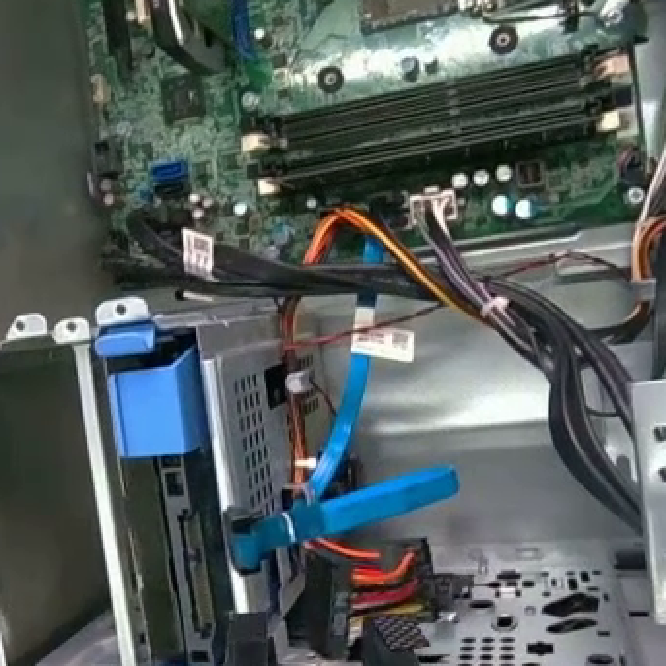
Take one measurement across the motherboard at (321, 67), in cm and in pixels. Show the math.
Physical size ≈ 24.4 cm
Endpoints: (92, 67), (632, 67)
Size in the image = 632 − 92 = 540 px
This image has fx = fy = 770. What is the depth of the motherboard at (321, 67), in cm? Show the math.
Distance = focal length × physical size / size in the image = 770 × 24.4 / 540 = 34.8 cm
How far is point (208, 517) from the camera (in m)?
0.24
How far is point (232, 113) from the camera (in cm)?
36.1
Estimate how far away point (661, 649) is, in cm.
24.5
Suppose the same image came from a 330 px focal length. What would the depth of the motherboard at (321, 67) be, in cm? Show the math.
Distance = focal length × physical size / size in the image = 330 × 24.4 / 540 = 14.9 cm
